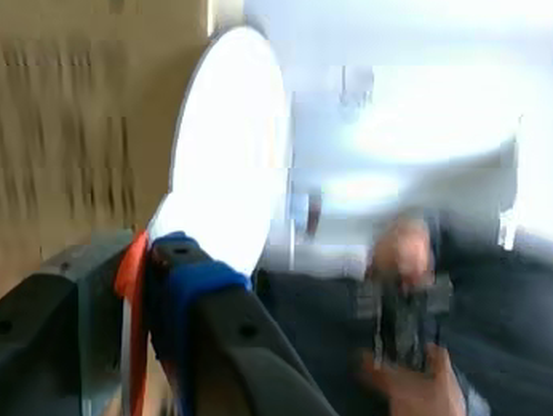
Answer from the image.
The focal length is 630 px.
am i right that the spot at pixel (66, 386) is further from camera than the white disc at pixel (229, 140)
No
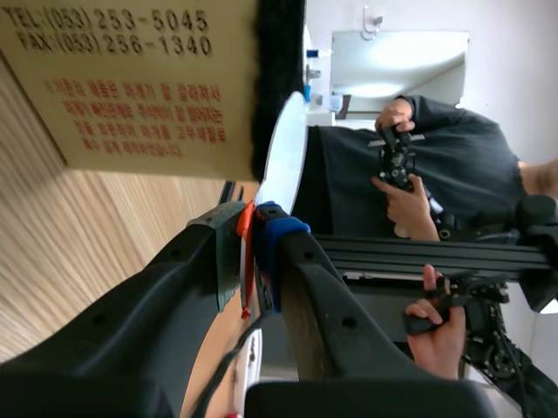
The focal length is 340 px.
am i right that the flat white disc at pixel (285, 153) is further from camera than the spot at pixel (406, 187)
No
